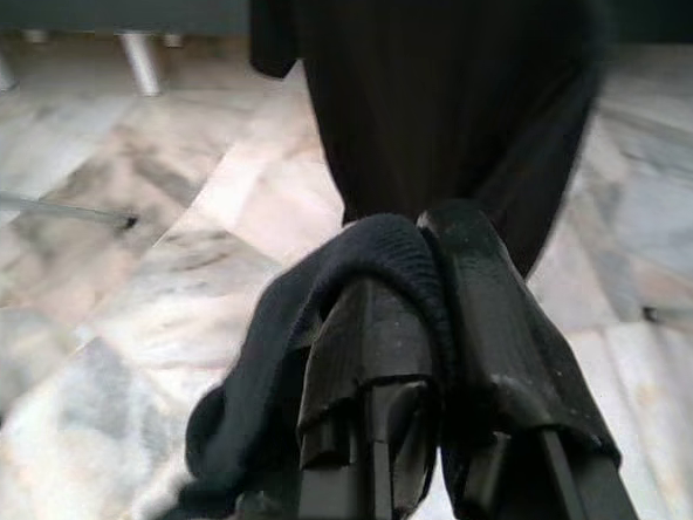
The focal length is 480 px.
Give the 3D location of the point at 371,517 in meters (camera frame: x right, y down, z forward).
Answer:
(0.003, 0.035, 0.063)

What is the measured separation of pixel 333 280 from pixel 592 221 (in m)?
1.06

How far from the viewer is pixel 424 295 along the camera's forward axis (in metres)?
0.06

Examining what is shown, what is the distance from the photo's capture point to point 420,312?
6.1cm

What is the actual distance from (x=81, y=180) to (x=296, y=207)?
479mm

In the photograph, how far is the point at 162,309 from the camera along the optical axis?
33.58 inches

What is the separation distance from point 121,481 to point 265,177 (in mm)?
641

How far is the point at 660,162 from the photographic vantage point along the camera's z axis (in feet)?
3.59

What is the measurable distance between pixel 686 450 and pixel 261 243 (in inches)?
31.90

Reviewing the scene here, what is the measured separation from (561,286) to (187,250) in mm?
728

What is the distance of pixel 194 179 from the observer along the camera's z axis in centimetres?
104.3

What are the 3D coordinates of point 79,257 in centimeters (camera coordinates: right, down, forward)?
(-51.9, -0.6, 91.7)

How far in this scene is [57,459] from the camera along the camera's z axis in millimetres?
699

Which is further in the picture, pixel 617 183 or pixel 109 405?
pixel 617 183

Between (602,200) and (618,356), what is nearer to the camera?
(618,356)

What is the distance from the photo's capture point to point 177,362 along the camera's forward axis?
2.613 ft

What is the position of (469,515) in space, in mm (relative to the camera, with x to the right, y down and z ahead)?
(20, 41, 74)

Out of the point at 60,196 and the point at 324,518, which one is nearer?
the point at 324,518

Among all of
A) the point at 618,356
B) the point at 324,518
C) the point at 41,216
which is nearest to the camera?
the point at 324,518

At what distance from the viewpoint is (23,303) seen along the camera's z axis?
85.7 centimetres

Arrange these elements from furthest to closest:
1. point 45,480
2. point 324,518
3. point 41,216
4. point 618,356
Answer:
point 41,216 → point 618,356 → point 45,480 → point 324,518

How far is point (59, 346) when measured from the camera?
2.661 ft

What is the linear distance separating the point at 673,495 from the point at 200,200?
3.222 feet
